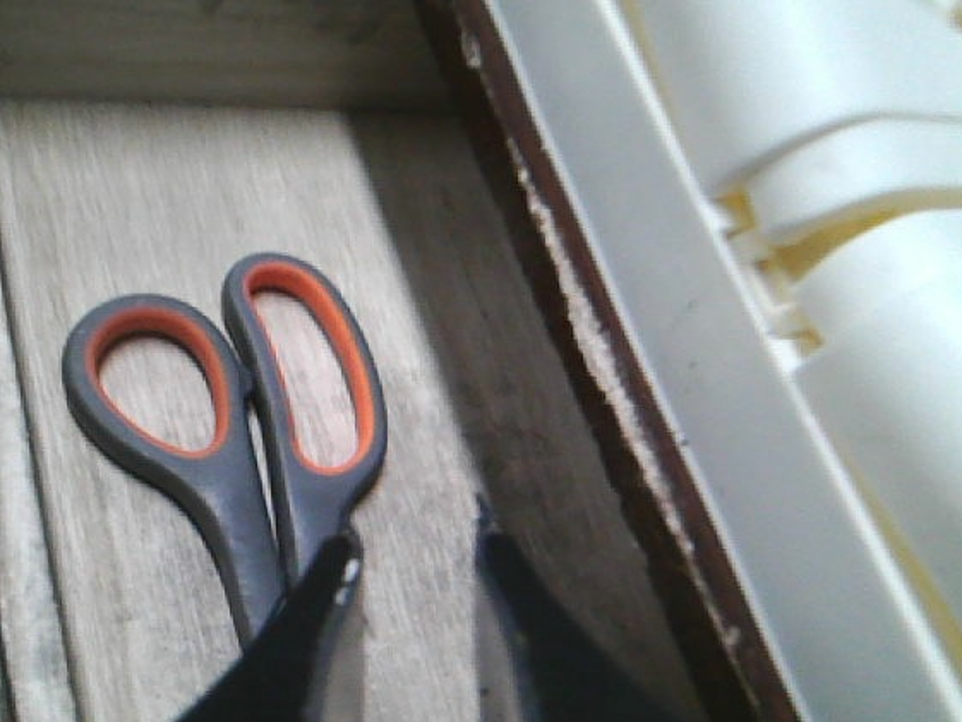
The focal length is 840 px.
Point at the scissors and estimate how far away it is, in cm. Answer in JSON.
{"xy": [213, 482], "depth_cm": 19.8}
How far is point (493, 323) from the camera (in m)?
0.27
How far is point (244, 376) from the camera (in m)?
0.22
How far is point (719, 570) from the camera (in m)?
0.15
